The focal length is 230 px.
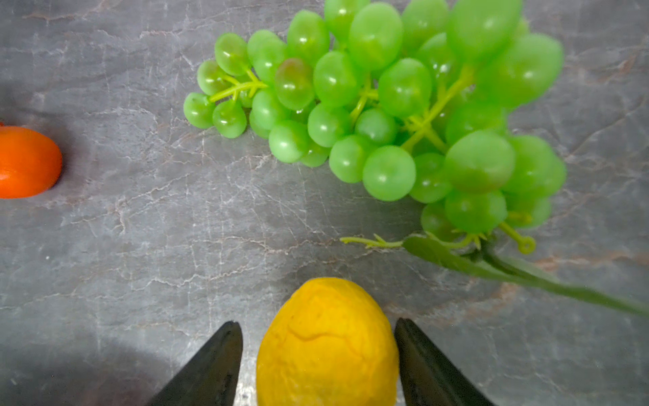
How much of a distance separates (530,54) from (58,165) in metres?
0.25

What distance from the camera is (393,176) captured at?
0.08 m

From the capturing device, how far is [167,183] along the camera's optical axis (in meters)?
0.14

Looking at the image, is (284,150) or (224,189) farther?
(224,189)

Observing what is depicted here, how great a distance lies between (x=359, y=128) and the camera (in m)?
0.10

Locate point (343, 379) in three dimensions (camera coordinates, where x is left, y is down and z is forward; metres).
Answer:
(-0.008, 0.050, 0.068)

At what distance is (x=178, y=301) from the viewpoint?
133mm

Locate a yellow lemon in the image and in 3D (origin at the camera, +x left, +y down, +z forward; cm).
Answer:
[326, 347], at (-0.3, 4.4, 7.2)

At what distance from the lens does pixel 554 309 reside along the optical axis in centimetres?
10.4

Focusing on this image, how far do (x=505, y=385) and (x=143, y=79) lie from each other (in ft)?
0.88

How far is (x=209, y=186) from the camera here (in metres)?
0.14

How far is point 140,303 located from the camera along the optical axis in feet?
0.45

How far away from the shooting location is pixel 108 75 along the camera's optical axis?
16.5 cm

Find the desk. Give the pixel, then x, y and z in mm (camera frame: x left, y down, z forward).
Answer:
(140,246), at (110, 26, 141)

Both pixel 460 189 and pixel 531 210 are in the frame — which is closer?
pixel 460 189

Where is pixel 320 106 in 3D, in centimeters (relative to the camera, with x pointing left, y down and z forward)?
(-0.1, -3.7, 9.6)

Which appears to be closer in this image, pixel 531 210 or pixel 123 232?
pixel 531 210

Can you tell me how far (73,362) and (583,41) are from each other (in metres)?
0.33

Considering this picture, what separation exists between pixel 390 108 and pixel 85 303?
0.666ft
